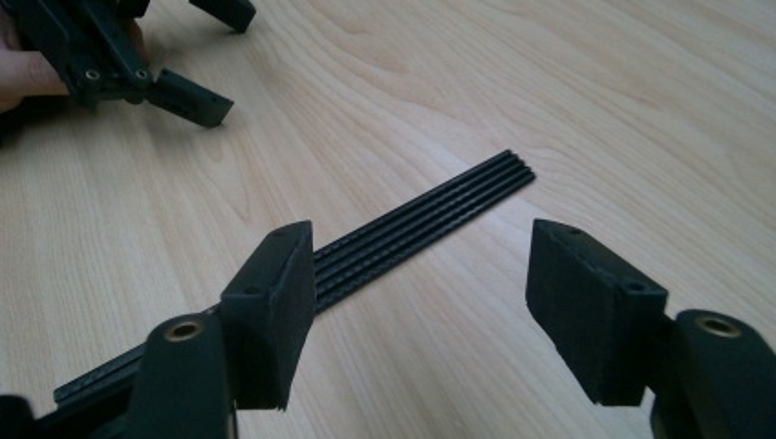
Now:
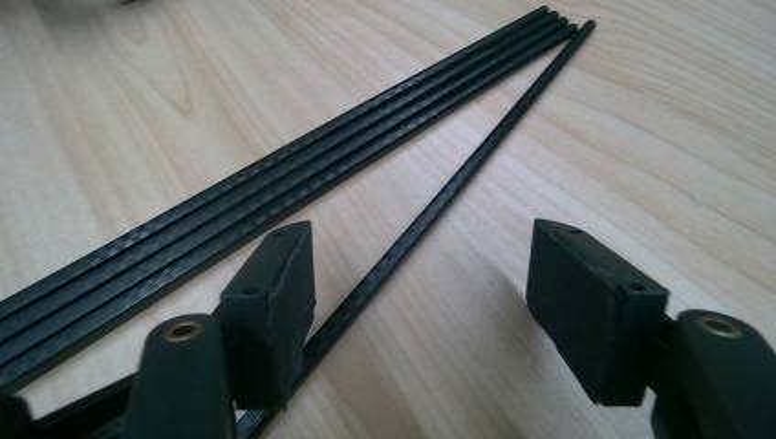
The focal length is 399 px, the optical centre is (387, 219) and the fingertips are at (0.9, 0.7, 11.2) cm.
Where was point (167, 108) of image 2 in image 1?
[233, 215]
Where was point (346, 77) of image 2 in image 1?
[359, 199]
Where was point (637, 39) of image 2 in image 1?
[577, 180]
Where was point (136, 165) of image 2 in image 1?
[211, 258]
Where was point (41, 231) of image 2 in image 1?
[149, 302]
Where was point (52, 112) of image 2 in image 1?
[157, 213]
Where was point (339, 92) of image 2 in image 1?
[353, 211]
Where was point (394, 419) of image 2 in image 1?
out of view
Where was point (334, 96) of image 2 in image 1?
[349, 214]
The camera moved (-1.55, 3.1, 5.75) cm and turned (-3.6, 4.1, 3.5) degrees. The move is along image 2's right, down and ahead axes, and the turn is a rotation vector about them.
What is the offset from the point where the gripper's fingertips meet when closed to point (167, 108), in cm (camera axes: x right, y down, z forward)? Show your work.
Match in image 1: (233, 215)
Lens distortion: small
With the camera's turn undone = (233, 215) rotated by (3.6, -4.1, -3.5) degrees = (198, 200)
Parallax in y = 200 - 108 = 92 px
Pixels from centre = 200 - 219 = -19 px
Depth = (focal length * move down - pixels from centre * move ahead) / parallax = (399 * 3.1 - (-19) * 5.75) / 92 = (1236.9 - (-109.25)) / 92 = 1346.15 / 92 = 14.6 cm
Right of the camera = (x - centre x) * depth / focal length = (167 - 387) * 14.6 / 399 = -8.1 cm
Down from the camera = (y - centre y) * depth / focal length = (108 - 219) * 14.6 / 399 = -4.1 cm
Offset = (right, down, depth) - fingertips = (-8.1, -4.1, 14.6) - (0.9, 0.7, 11.2) = (-9.0, -4.8, 3.4) cm
Between the fingers? no
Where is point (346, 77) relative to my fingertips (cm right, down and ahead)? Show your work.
Match in image 1: (359, 199)
Lens distortion: small
With the camera's turn undone = (359, 199) rotated by (3.6, -4.1, -3.5) degrees = (328, 176)
Parallax in y = 176 - 77 = 99 px
Pixels from centre = 176 - 219 = -43 px
Depth = (focal length * move down - pixels from centre * move ahead) / parallax = (399 * 3.1 - (-43) * 5.75) / 99 = (1236.9 - (-247.25)) / 99 = 1484.15 / 99 = 15.0 cm
Right of the camera = (x - centre x) * depth / focal length = (346 - 387) * 15.0 / 399 = -1.5 cm
Down from the camera = (y - centre y) * depth / focal length = (77 - 219) * 15.0 / 399 = -5.3 cm
Offset = (right, down, depth) - fingertips = (-1.5, -5.3, 15.0) - (0.9, 0.7, 11.2) = (-2.4, -6.0, 3.8) cm
Between the fingers? no
